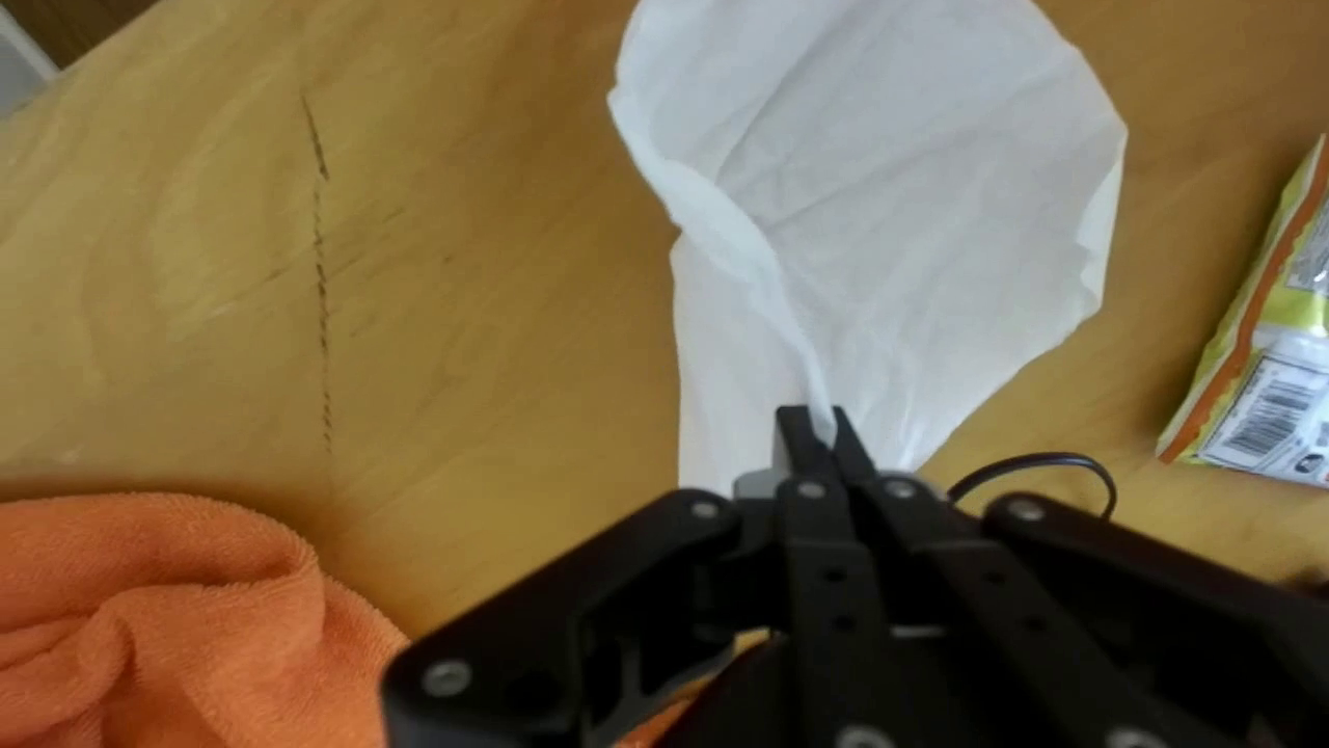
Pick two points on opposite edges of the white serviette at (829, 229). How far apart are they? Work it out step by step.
Actual size ≈ 14.6 cm
Edges: (673, 247), (1117, 197)
Apparent size = sqrt((1117 - 673)^2 + (247 - 197)^2) = 447 px
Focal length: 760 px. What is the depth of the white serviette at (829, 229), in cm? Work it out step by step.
Distance from the camera = focal length * actual size / apparent size = 760 * 14.6 / 447 = 24.8 cm
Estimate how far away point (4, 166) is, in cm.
19.7
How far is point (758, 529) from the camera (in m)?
0.124
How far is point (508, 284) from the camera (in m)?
0.232
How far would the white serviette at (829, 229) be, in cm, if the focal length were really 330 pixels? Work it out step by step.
Distance from the camera = focal length * actual size / apparent size = 330 * 14.6 / 447 = 10.8 cm
